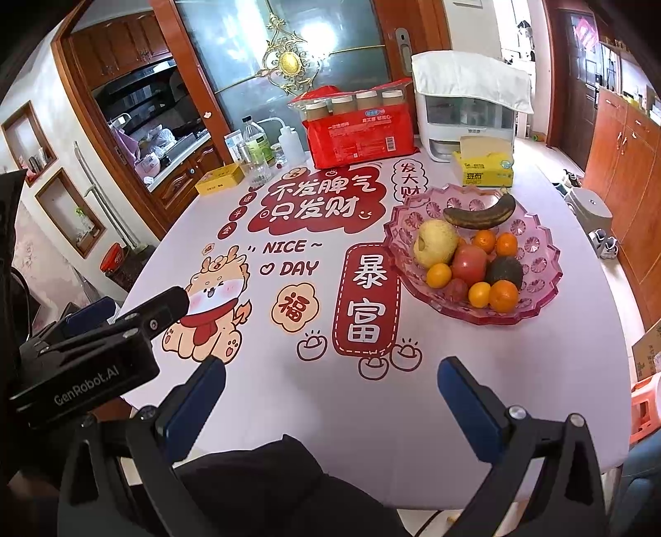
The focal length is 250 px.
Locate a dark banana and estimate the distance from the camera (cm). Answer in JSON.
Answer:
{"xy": [481, 215], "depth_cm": 33.2}

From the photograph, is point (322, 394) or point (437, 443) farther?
point (322, 394)

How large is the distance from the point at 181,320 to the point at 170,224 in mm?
1235

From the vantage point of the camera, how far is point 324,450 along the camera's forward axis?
0.26m

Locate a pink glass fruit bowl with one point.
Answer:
[541,256]

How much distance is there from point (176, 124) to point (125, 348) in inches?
104.73

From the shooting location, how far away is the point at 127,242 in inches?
49.53

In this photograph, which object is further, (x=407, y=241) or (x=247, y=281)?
(x=247, y=281)

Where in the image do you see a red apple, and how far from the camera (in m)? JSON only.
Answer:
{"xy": [469, 262], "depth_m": 0.297}

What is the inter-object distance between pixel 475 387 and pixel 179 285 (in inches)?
23.61

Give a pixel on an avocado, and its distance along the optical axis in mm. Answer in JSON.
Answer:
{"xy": [503, 271], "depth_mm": 272}

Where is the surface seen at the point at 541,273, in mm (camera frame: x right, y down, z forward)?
(300, -16, 269)

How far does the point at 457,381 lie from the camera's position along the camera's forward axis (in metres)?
0.09

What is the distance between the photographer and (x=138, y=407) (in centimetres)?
34.3

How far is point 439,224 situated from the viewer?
1.022 ft

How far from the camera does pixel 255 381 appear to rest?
13.28 inches

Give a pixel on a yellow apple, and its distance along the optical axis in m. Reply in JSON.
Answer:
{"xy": [435, 244], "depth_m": 0.309}

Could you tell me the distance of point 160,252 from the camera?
2.121 feet

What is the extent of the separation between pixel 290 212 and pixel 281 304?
0.25m

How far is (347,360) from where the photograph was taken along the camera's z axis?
32.7 cm

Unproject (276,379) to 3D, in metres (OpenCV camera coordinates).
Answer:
(-0.078, 0.134, 0.333)

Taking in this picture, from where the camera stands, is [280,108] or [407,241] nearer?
[407,241]
